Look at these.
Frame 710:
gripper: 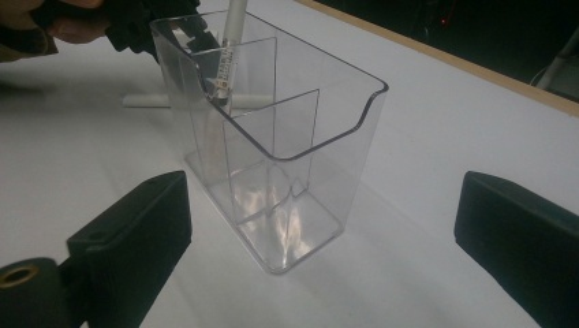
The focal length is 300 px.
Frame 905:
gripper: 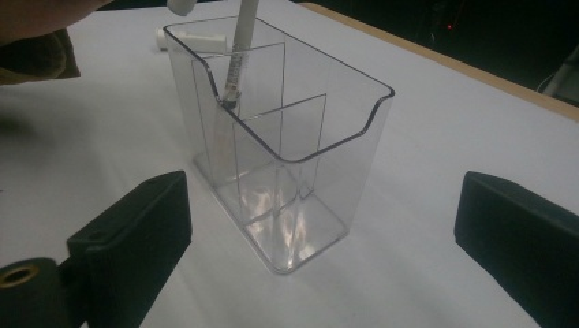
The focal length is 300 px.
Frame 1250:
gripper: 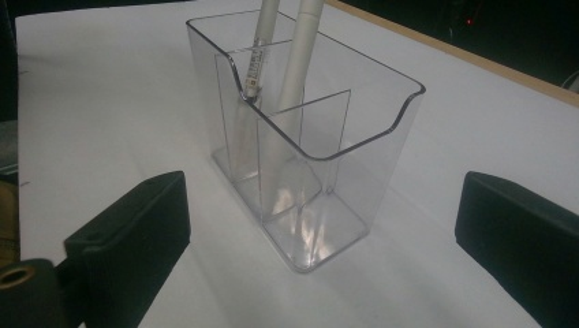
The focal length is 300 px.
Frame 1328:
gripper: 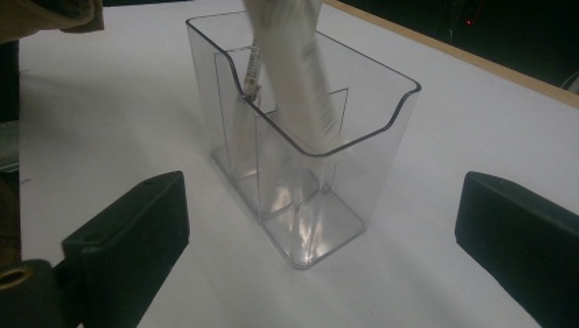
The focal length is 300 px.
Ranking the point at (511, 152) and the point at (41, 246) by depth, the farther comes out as the point at (511, 152).
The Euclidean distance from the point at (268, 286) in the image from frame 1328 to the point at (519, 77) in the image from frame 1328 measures 48.0 cm.
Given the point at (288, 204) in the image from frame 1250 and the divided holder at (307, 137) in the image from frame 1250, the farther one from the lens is the divided holder at (307, 137) in the image from frame 1250.
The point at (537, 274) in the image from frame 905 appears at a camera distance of 6.6 cm.
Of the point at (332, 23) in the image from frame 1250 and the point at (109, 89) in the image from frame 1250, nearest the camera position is the point at (109, 89) in the image from frame 1250.
